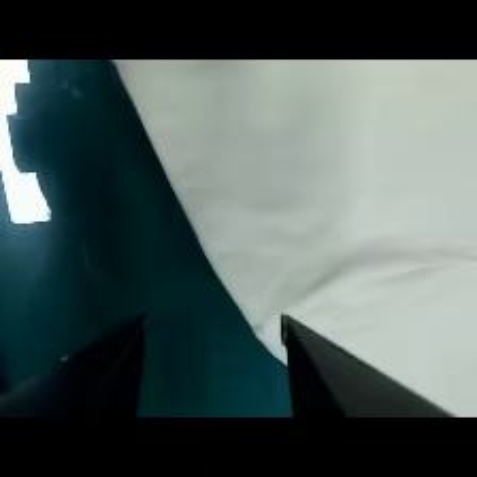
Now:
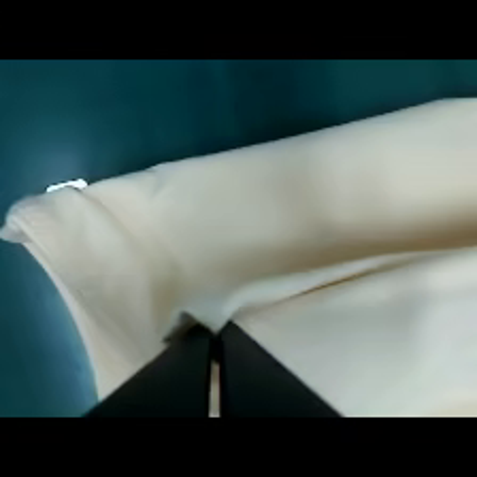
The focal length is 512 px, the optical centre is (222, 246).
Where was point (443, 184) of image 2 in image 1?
out of view
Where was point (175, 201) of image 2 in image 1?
out of view
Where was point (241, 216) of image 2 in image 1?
out of view
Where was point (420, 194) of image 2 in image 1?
out of view
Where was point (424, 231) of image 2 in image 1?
out of view
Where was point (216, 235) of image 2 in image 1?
out of view
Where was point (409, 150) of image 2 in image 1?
out of view
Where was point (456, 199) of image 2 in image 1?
out of view
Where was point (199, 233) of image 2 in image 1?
out of view
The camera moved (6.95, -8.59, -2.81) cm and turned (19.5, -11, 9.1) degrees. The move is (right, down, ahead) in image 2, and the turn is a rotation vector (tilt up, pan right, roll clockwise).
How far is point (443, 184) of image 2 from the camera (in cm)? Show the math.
Match in image 1: out of view, so can't triangulate
Depth ≈ 22.3 cm
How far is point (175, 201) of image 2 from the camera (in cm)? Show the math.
Match in image 1: out of view, so can't triangulate
Depth ≈ 21.0 cm
